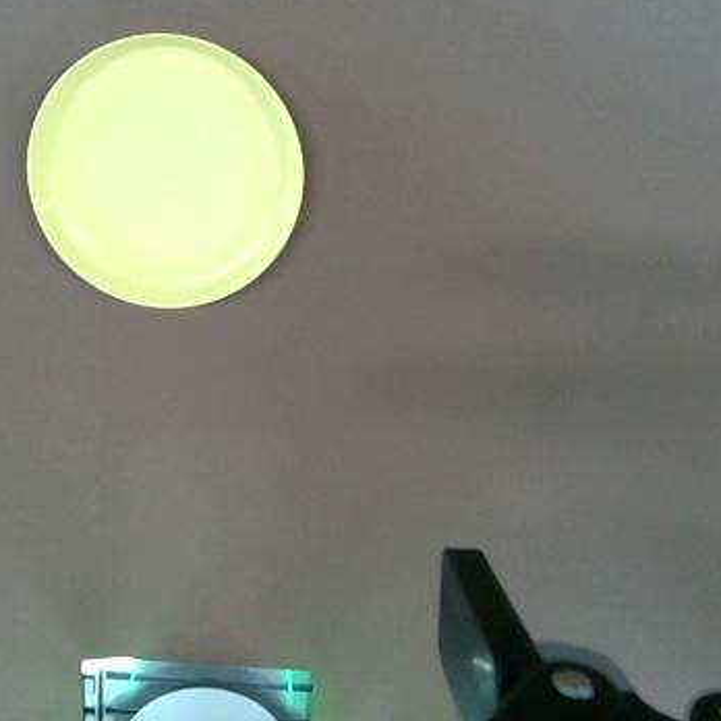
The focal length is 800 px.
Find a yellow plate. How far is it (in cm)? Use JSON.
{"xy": [162, 154], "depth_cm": 54.7}
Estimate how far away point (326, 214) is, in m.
0.560
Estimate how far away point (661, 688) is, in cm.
67.3
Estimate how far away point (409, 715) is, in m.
0.686
